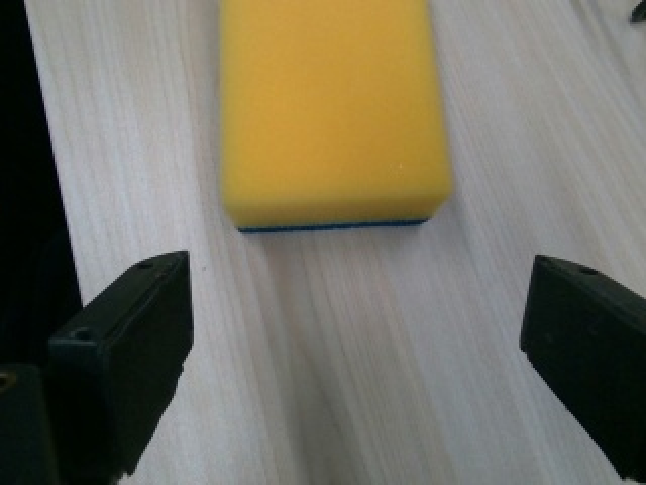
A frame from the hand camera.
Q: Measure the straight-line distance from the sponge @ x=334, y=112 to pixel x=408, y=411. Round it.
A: Estimated: 4 inches.
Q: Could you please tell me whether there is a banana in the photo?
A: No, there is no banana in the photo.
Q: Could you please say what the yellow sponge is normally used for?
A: It is normally used for washing dishes and scrubbing surfaces.
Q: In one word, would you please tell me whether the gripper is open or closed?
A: Open
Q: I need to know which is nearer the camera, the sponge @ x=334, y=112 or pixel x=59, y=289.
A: The sponge @ x=334, y=112 is nearer the lens.
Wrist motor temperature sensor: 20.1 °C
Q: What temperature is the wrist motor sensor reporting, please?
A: 20.1 °C
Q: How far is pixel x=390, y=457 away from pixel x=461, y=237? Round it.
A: Estimated: 3 inches.
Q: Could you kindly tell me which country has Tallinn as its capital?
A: Tallinn is the capital of Estonia.
